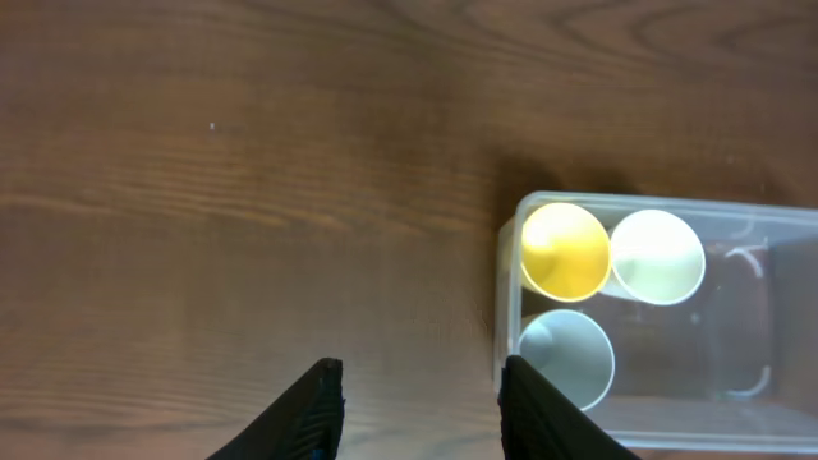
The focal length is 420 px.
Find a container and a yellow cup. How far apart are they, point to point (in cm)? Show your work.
Container: at (713, 390), depth: about 41.7 cm
Yellow cup: at (566, 242), depth: about 36.2 cm
Offset in the image plane: about 22.7 cm
Depth offset = 41.7 - 36.2 = 5.5 cm
Total distance = sqrt(offset in the image plane^2 + depth offset^2) = sqrt(22.7^2 + 5.5^2) = 23.4 cm
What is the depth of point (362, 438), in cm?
37.8
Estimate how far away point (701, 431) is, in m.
0.336
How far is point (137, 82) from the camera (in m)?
0.399
